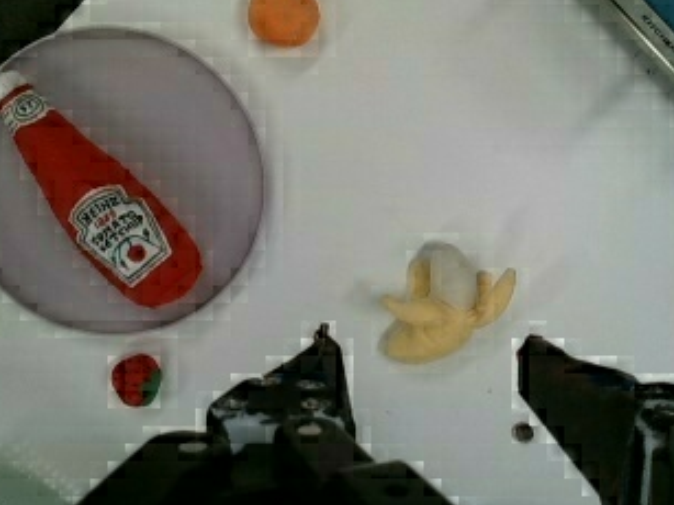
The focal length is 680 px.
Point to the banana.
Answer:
[444, 306]

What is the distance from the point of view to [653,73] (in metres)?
0.571

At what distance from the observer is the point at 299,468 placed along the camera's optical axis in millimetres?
98

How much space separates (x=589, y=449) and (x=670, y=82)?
50.5 centimetres

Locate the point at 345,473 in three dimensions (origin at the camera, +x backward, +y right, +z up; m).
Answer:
(-0.090, 0.001, -0.029)

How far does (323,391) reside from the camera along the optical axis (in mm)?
128

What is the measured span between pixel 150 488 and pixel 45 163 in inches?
18.13

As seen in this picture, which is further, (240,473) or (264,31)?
(264,31)

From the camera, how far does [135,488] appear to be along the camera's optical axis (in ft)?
0.300

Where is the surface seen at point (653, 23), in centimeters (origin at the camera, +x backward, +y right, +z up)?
(-53.9, 24.5, 17.8)

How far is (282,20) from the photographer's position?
1.799 feet

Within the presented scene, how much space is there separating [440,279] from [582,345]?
128 mm

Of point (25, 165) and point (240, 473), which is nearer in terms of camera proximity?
point (240, 473)

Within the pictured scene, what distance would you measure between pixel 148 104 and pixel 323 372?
1.526 feet

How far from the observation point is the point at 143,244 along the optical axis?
494 mm

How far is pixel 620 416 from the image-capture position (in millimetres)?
135

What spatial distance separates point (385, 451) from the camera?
0.568 meters
